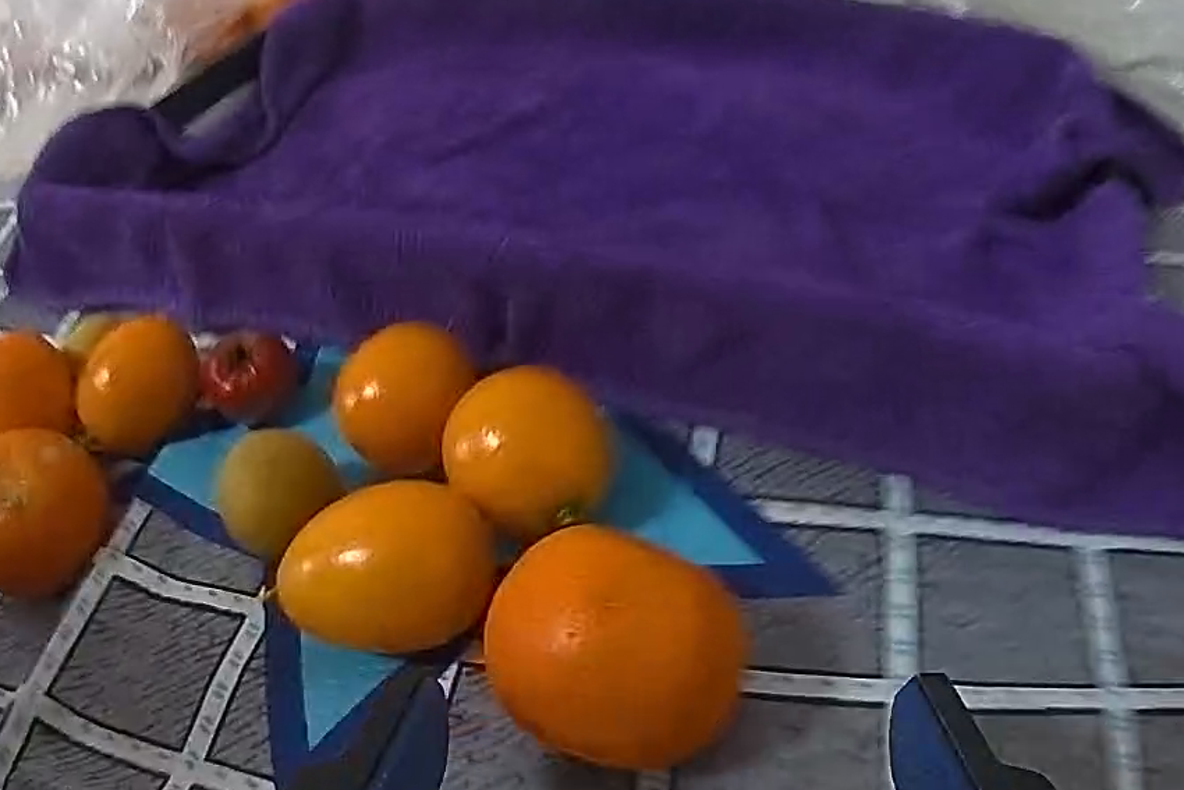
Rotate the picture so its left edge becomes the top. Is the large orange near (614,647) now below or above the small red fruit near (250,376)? below
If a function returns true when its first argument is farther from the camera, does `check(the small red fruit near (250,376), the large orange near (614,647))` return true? yes
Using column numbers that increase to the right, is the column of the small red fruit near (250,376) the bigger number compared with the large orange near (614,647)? no
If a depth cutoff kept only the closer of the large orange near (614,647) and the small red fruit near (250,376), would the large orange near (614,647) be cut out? no
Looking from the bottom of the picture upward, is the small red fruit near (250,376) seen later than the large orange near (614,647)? yes
